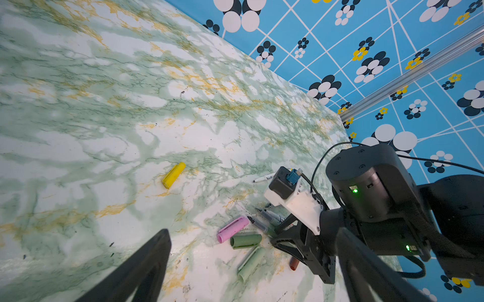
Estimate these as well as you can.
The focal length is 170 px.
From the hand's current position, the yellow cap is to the left.
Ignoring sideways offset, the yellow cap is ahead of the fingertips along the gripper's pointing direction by 13.8 cm.
